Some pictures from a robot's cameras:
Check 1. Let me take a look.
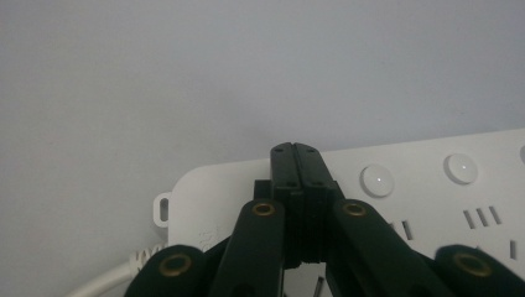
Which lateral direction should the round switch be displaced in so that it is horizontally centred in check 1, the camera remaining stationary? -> Left
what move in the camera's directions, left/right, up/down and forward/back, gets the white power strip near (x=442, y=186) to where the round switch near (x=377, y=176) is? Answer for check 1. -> 31 mm left, then 5 mm up, then 2 mm back
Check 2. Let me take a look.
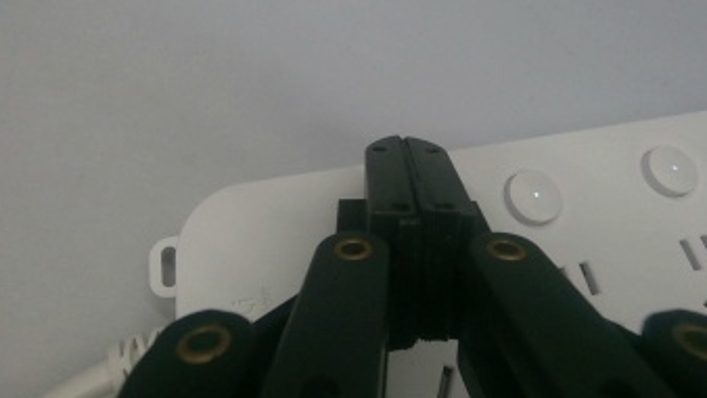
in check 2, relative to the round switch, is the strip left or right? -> Right
